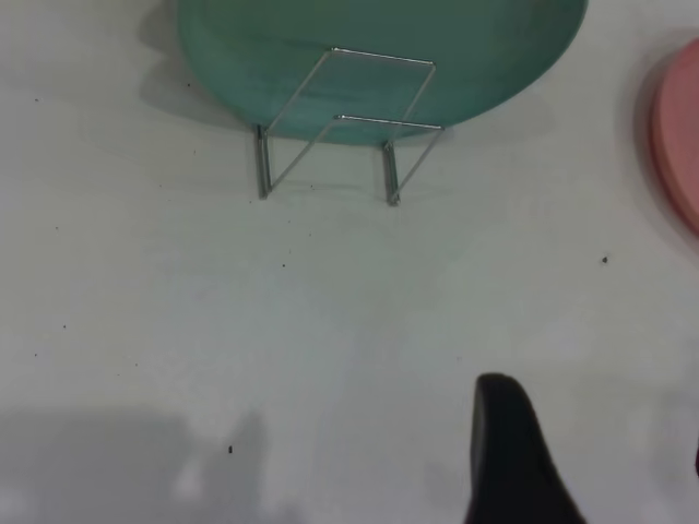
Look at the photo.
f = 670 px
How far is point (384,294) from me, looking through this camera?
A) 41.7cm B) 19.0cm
A)

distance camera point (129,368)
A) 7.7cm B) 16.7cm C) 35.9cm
C)

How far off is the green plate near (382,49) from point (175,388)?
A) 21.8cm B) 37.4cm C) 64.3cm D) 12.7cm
A)

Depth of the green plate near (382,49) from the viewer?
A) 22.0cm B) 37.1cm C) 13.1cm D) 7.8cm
B)

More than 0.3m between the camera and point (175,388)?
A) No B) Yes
B)

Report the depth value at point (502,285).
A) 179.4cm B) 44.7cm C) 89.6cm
B)

